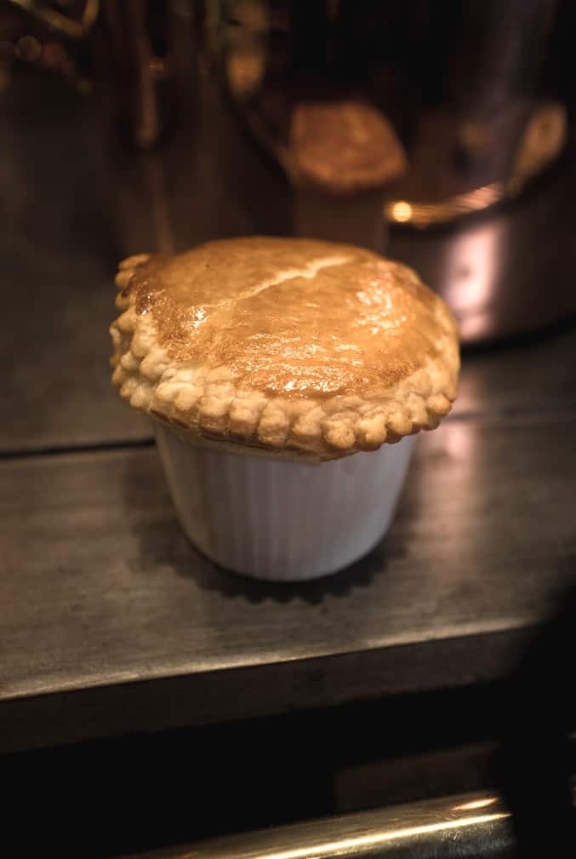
The span of the pot pie at (282,346) along its longest direction is 0.119 m.
